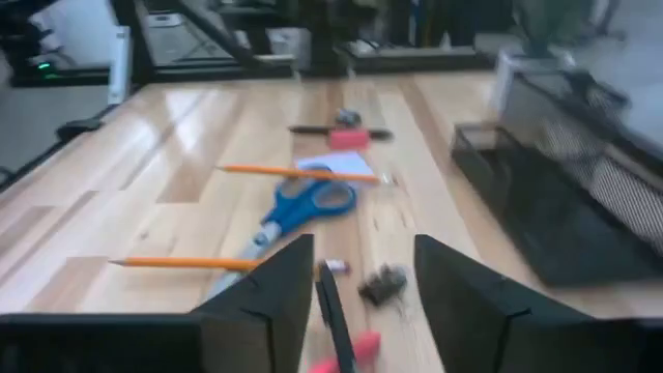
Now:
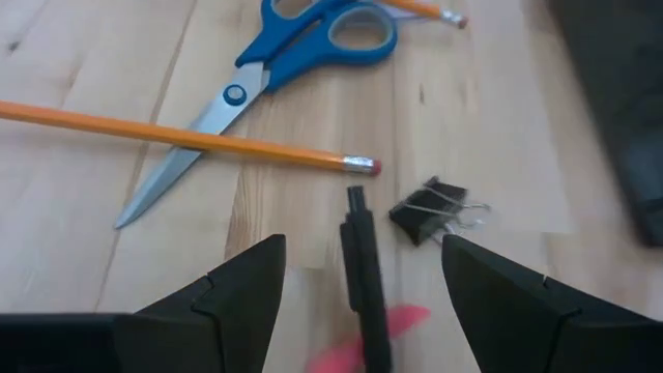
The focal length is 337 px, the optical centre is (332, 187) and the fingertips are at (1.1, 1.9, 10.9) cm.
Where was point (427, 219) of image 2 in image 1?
[380, 287]
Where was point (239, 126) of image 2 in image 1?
[264, 256]
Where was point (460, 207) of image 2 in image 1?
[403, 281]
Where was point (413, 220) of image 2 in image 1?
[373, 291]
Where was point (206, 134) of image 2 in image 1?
[245, 260]
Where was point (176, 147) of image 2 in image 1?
[227, 270]
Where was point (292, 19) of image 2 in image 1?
[292, 198]
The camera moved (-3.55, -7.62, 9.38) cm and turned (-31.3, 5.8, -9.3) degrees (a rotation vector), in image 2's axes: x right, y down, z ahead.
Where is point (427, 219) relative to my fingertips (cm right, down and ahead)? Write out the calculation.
Match in image 1: (380, 287)
Lens distortion: small
Without the rotation = (380, 287) rotated by (31.3, -5.8, 9.3) degrees = (343, 102)
Disparity in y = 102 - 219 = -117 px
Pixels from centre = 102 - 187 = -85 px
Depth = (focal length * move down - pixels from centre * move ahead) / disparity = (337 * (-7.62) - (-85) * 9.38) / (-117) = (-2567.94 - (-797.3)) / (-117) = -1770.64 / (-117) = 15.1 cm
Right of the camera = (x - centre x) * depth / focal length = (427 - 332) * 15.1 / 337 = 4.3 cm
Down from the camera = (y - centre y) * depth / focal length = (219 - 187) * 15.1 / 337 = 1.4 cm
Offset = (right, down, depth) - fingertips = (4.3, 1.4, 15.1) - (1.1, 1.9, 10.9) = (3.2, -0.5, 4.2) cm
Between the fingers? no
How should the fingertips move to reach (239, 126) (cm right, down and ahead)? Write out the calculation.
Match in image 1: (264, 256)
Lens distortion: small
Without the rotation = (264, 256) rotated by (31.3, -5.8, 9.3) degrees = (227, 50)
Disparity in y = 50 - 126 = -76 px
Pixels from centre = 50 - 187 = -137 px
Depth = (focal length * move down - pixels from centre * move ahead) / disparity = (337 * (-7.62) - (-137) * 9.38) / (-76) = (-2567.94 - (-1285.06)) / (-76) = -1282.88 / (-76) = 16.9 cm
Right of the camera = (x - centre x) * depth / focal length = (239 - 332) * 16.9 / 337 = -4.7 cm
Down from the camera = (y - centre y) * depth / focal length = (126 - 187) * 16.9 / 337 = -3.1 cm
Offset = (right, down, depth) - fingertips = (-4.7, -3.1, 16.9) - (1.1, 1.9, 10.9) = (-5.8, -5.0, 6.0) cm
Between the fingers? no
